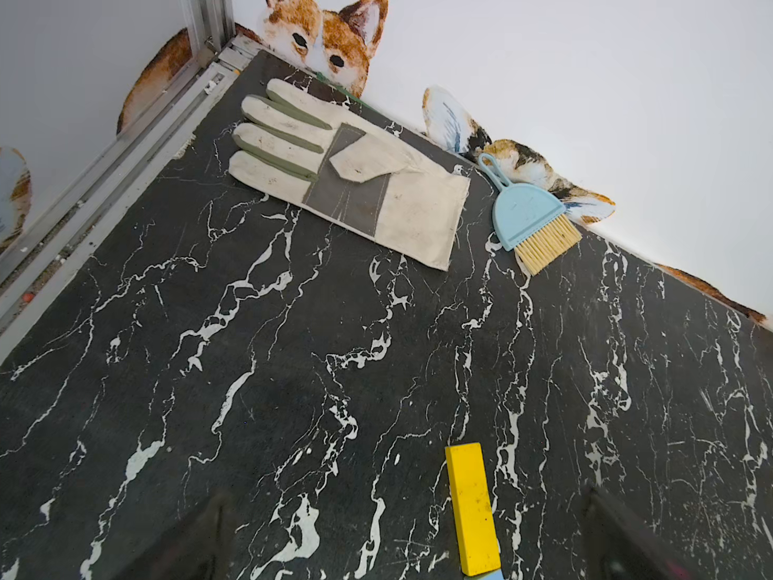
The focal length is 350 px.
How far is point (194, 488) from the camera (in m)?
0.253
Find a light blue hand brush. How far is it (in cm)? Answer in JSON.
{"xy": [534, 228], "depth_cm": 43.7}
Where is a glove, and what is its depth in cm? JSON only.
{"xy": [317, 156], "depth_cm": 37.5}
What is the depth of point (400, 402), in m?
0.320
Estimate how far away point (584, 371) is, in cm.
39.6
